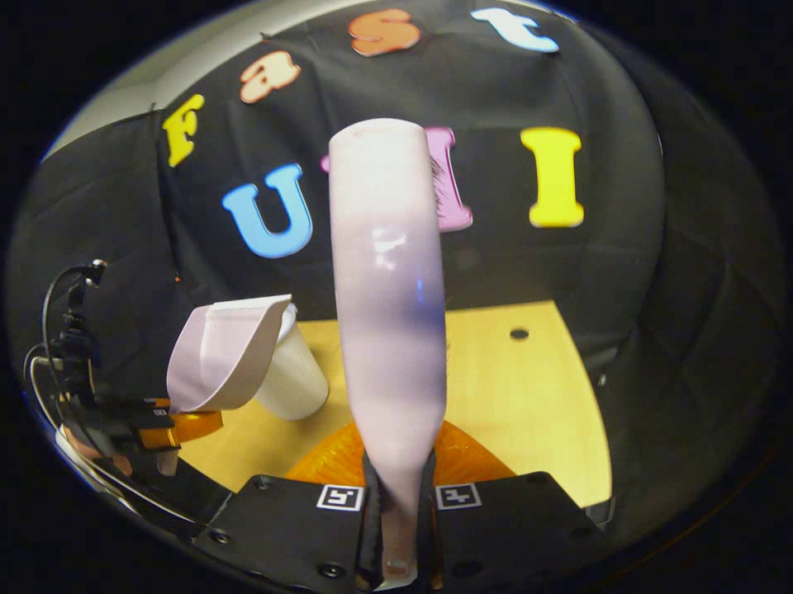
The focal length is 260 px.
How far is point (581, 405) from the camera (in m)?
0.391
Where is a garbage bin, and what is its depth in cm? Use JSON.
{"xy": [292, 374], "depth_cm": 48.1}
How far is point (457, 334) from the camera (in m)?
0.698
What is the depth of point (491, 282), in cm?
70.2
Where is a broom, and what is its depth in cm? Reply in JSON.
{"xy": [386, 314], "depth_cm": 7.8}
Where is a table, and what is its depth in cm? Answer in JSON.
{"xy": [523, 397], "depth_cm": 46.4}
